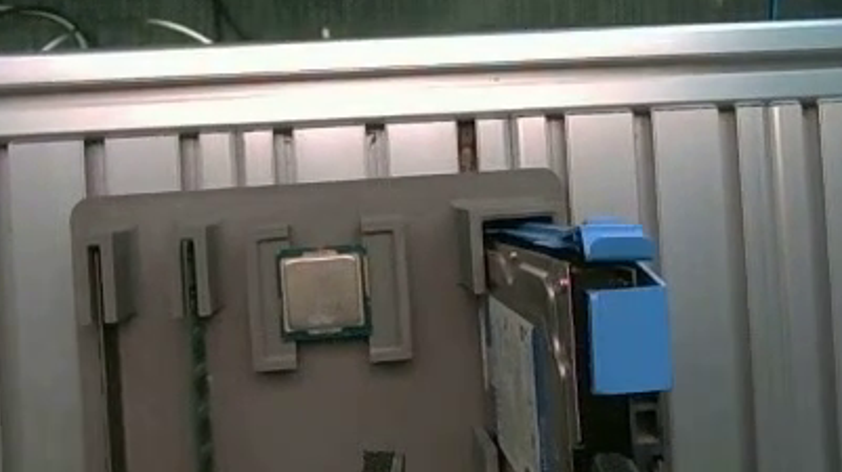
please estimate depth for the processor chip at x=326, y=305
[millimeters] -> Its depth is about 339 millimeters.
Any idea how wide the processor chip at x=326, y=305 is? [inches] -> I'd estimate 1.3 inches.
